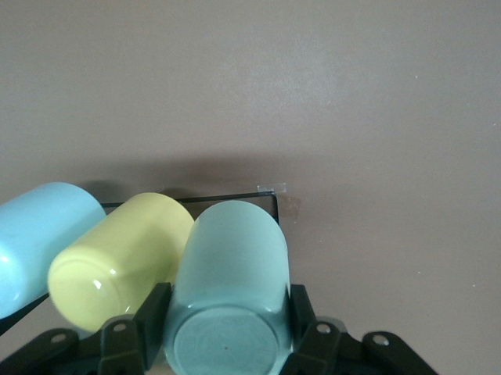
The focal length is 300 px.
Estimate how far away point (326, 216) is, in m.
0.328
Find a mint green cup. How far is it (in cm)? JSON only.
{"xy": [227, 266], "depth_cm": 14.3}
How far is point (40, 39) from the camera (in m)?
0.288
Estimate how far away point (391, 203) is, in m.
0.325
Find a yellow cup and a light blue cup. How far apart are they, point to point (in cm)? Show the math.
Yellow cup: pixel (117, 269), depth ≈ 16.0 cm
Light blue cup: pixel (35, 234), depth ≈ 18.5 cm
Offset in the image plane ≈ 6.4 cm
Depth offset = 18.5 − 16.0 = 2.5 cm
Total distance = √(offset in the image plane² + depth offset²) = √(6.4² + 2.5²) = 6.9 cm
